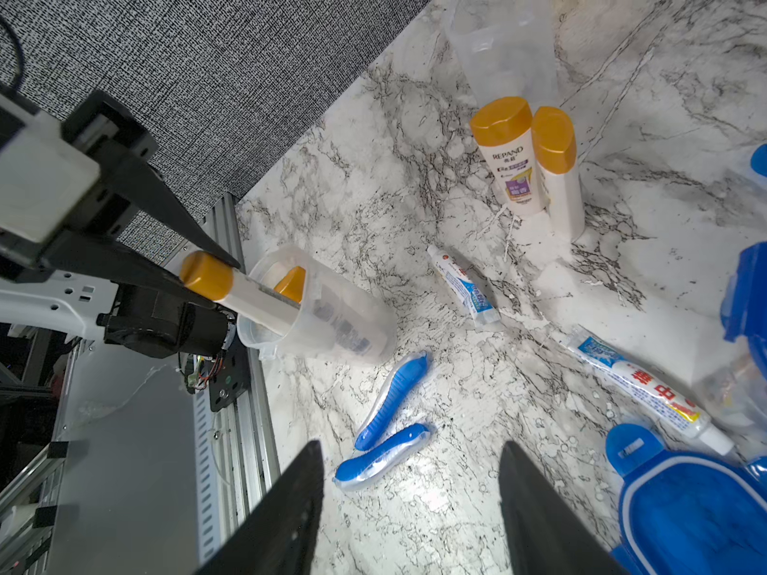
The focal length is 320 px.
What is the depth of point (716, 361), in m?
0.210
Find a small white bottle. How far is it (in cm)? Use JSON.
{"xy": [262, 304], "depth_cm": 22.8}
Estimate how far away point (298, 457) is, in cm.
8.5
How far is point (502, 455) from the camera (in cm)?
9.4
